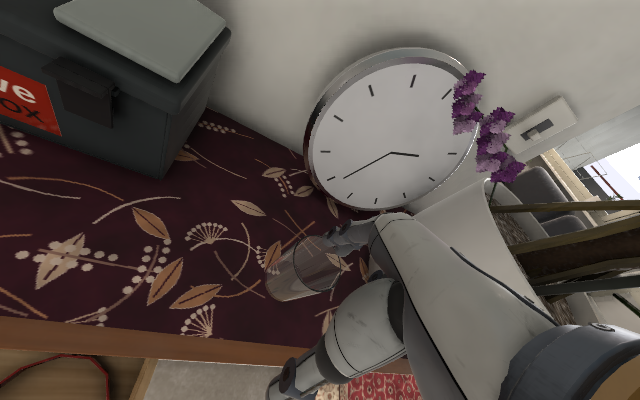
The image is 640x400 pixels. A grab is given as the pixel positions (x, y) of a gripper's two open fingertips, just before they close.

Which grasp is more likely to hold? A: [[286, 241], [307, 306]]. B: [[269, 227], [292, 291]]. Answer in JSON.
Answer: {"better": "A", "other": "finger_hits_object"}

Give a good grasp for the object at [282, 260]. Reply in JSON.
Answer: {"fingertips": [[278, 246], [305, 307]]}

